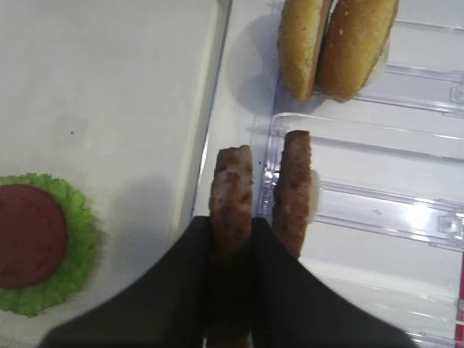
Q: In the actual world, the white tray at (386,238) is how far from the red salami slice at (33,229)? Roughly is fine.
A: 284 millimetres
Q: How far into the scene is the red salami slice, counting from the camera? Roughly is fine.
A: 281 millimetres
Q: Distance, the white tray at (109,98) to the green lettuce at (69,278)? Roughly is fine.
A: 156 millimetres
